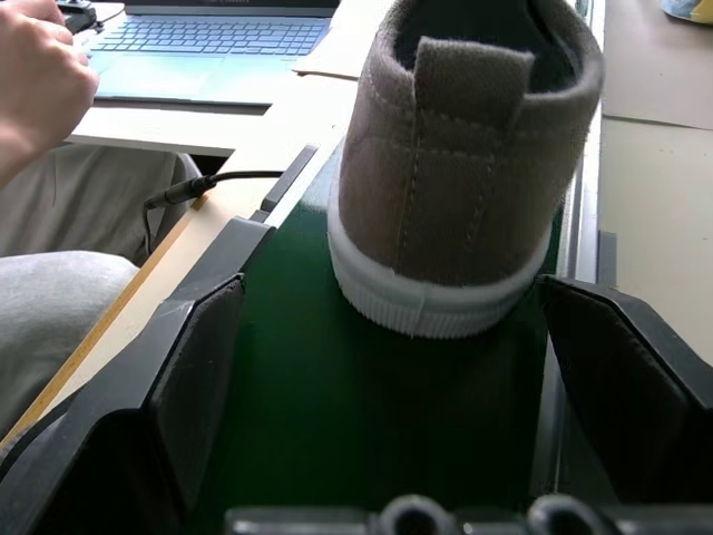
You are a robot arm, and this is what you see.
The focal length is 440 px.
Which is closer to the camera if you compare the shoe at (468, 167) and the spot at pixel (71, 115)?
the shoe at (468, 167)

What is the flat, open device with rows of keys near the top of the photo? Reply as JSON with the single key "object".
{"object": "laptop"}

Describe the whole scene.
A brownish-grey item of footwear with a pale sole stands on a dark green surface, between the black jaws of a gripper. To the left, a person in grey clothing sits by a table with an open laptop on it. A black cable with a connector hangs near the table's edge.

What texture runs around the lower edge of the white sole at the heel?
Fine vertical ridges

